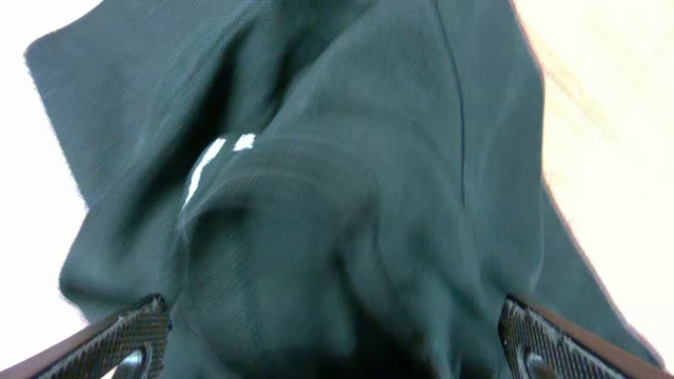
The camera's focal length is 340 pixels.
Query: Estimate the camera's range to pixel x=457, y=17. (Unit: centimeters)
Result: 17.5 centimeters
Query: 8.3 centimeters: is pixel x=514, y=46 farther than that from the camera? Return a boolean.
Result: true
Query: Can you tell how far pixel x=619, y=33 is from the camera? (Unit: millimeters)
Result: 206 millimeters
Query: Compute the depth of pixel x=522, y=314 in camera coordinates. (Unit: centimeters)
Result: 8.5 centimeters
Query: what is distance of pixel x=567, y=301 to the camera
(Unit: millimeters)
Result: 203 millimeters
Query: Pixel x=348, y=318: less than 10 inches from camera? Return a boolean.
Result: true
